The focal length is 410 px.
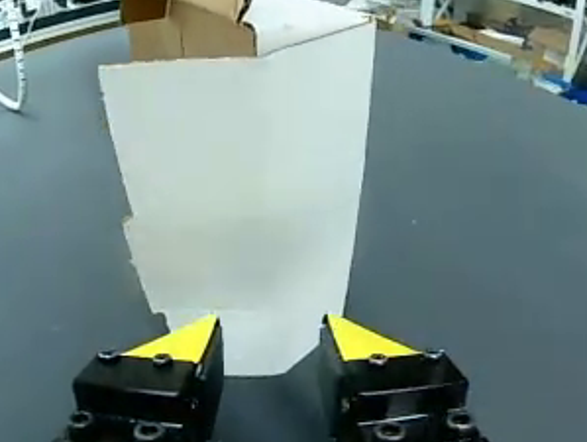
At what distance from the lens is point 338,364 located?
0.300 feet

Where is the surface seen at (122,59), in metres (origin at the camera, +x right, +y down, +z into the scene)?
(-0.243, -0.225, 0.521)

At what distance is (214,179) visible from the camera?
10.7 centimetres

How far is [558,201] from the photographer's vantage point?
26.6 cm

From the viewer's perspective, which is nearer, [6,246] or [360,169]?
[360,169]

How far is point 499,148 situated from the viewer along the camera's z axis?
0.327 meters

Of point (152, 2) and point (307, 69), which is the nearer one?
point (307, 69)

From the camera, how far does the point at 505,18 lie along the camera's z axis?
2.379 m

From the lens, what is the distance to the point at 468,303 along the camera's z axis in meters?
0.197

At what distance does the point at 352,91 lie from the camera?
11.4 centimetres

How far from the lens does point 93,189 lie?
10.73 inches

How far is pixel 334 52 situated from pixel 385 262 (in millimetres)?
143

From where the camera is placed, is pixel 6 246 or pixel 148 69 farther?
pixel 6 246

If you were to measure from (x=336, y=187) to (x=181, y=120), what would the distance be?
55 millimetres

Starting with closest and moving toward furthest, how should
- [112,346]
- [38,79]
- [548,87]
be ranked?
[112,346] < [38,79] < [548,87]

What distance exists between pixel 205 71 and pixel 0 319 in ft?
0.601

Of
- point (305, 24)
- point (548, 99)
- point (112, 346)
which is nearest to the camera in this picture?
point (305, 24)

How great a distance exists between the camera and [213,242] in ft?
0.394

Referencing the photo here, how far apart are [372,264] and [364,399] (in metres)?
0.147

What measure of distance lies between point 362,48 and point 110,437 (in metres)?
0.114

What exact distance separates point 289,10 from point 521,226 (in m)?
0.213

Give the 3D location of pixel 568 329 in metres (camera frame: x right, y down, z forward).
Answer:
(0.144, 0.061, 0.178)

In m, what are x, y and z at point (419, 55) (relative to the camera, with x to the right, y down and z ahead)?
(0.182, -0.231, 0.539)
